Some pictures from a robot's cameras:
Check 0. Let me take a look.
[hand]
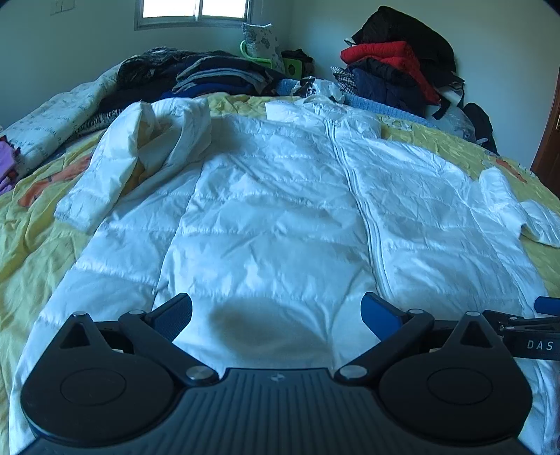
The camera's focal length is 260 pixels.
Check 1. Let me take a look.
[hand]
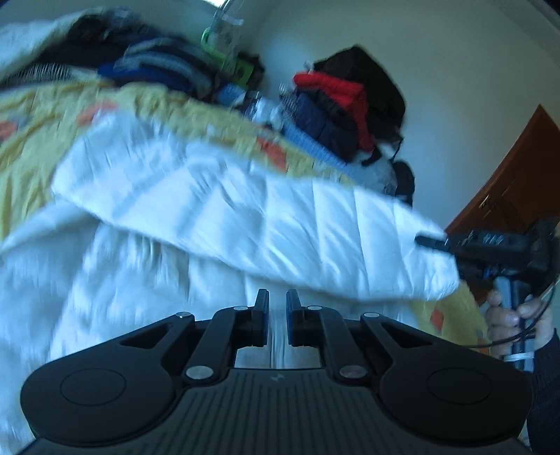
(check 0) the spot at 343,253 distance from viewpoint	217 mm
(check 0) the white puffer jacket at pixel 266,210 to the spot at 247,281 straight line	75 mm
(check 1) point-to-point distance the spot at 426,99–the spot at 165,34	2041 mm
